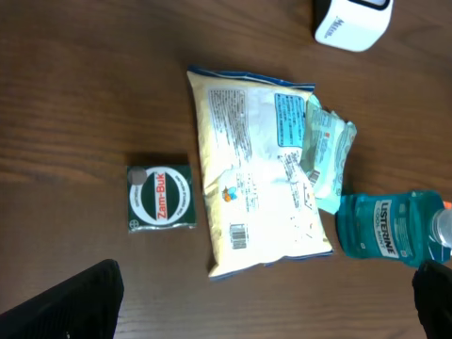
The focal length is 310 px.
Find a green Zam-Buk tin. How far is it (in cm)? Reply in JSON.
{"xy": [158, 197], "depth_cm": 29.0}
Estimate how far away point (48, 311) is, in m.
0.06
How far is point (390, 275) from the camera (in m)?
0.40
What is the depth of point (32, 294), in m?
0.27
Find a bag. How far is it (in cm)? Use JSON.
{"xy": [254, 179], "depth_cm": 30.6}
